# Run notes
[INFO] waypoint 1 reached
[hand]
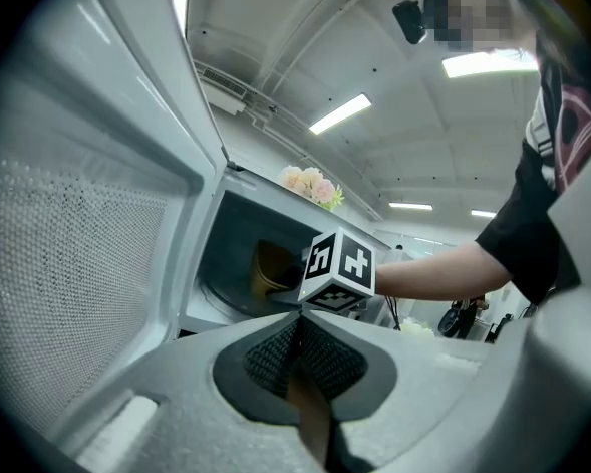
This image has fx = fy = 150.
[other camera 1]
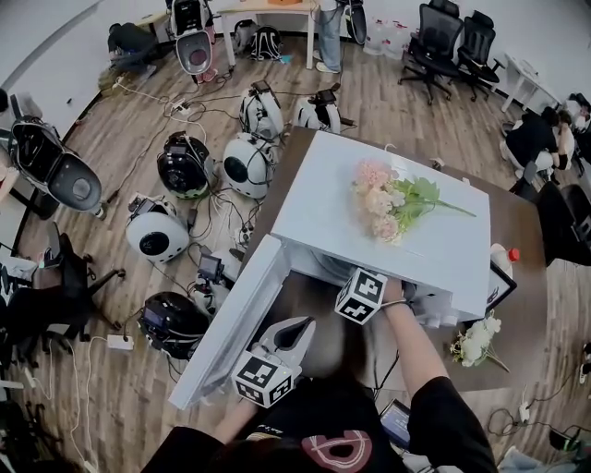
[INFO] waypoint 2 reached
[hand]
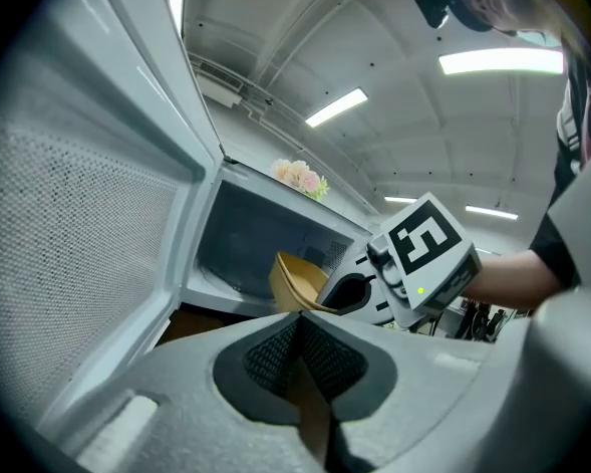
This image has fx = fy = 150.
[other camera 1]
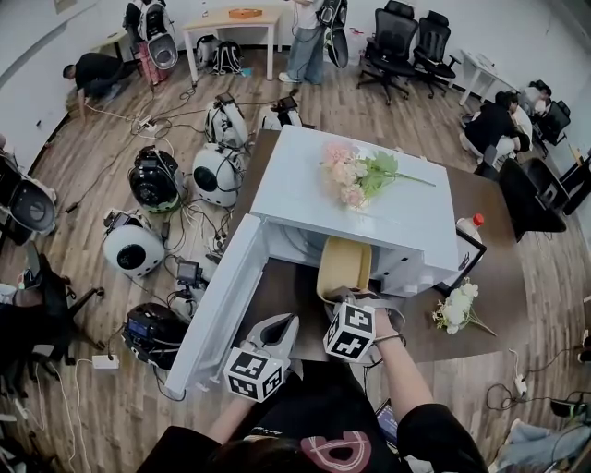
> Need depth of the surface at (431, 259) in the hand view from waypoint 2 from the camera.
~9 cm
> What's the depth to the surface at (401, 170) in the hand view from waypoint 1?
~338 cm
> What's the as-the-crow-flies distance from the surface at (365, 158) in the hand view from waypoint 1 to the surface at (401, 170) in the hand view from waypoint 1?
~105 cm
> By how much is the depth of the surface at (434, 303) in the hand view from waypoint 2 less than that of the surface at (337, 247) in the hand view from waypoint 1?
7 cm
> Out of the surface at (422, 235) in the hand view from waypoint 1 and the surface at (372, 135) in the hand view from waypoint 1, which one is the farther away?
the surface at (422, 235) in the hand view from waypoint 1
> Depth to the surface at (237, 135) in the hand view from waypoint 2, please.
~283 cm
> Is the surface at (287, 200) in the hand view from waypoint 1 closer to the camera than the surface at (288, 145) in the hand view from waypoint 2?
yes
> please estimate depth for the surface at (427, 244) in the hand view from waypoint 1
~366 cm
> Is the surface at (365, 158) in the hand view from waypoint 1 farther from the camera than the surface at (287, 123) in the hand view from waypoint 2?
yes
